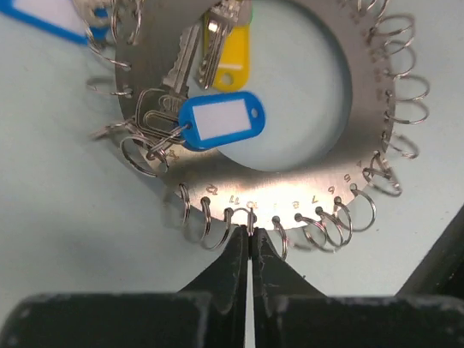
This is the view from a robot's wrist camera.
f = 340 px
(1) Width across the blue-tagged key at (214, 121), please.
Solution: 2.3 cm.
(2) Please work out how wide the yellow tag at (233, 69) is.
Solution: 1.4 cm.
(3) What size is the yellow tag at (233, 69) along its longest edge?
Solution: 3.4 cm.
